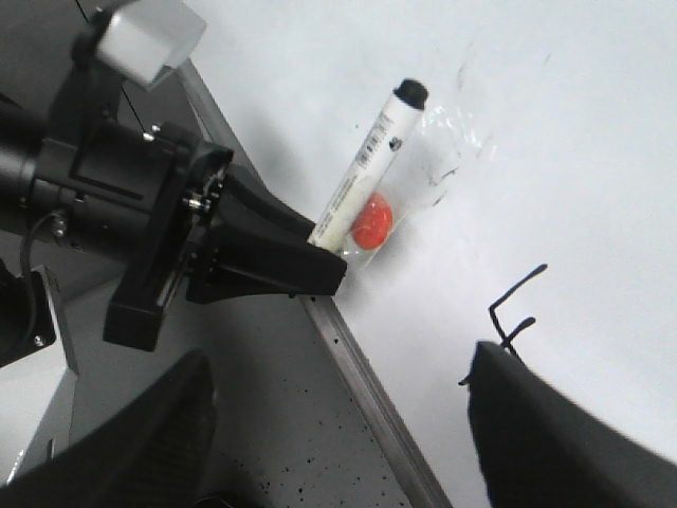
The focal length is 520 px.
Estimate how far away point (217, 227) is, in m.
0.226
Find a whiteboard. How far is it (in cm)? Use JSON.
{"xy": [551, 113], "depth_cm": 23.9}
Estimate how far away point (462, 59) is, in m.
0.275
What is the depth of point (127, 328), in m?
0.190
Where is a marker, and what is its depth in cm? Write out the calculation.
Pixel: (400, 113)
Opposite edges: (319, 247), (419, 82)
Apparent span = sqrt((419 - 319)^2 + (247 - 82)^2) = 193 px
Physical span: about 8.9 cm
Depth = focal length * physical span / apparent span = 520 * 8.9 / 193 = 24.0 cm
